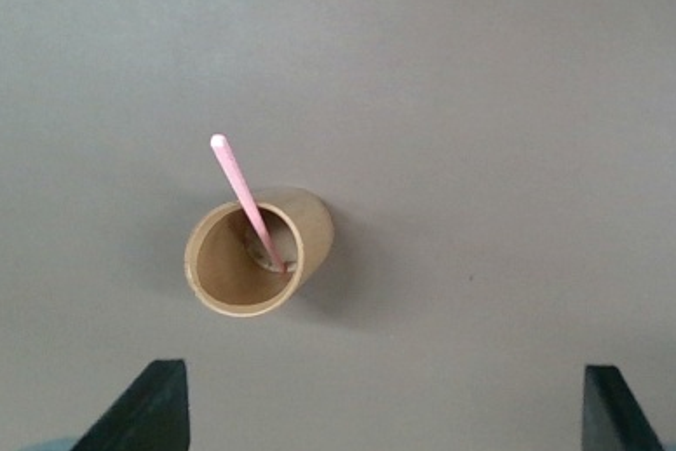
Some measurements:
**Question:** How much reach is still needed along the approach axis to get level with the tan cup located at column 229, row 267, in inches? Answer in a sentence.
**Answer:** Along the gripper's pointing direction, the tan cup located at column 229, row 267 lies ahead of the fingertips by 13.0 in.

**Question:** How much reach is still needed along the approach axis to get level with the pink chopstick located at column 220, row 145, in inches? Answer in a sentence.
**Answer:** Along the gripper's pointing direction, the pink chopstick located at column 220, row 145 lies ahead of the fingertips by 7.8 in.

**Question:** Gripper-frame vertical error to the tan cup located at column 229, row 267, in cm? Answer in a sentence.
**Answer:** The TCP, moving up or down in the gripper's own frame to center on the tan cup located at column 229, row 267, needs to go 7.7 cm down.

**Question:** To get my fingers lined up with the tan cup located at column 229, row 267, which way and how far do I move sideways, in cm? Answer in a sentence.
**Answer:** Measured left/right from the fingertips, the tan cup located at column 229, row 267 sits 14.0 cm to the left.

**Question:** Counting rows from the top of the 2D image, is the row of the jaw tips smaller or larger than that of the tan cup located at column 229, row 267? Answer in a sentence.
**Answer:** The row number is larger for the jaw tips.

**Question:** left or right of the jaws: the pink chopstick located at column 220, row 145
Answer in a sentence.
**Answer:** Measured against the claw, the pink chopstick located at column 220, row 145 lies left.

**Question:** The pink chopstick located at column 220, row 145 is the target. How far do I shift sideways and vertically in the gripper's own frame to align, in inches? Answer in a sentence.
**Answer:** To center the pink chopstick located at column 220, row 145 on the tool axis, the gripper moves 4.0 in to the left and 1.2 in up.

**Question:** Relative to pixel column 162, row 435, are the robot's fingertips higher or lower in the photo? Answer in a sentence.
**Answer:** In the photo, the robot's fingertips appear higher than pixel column 162, row 435.

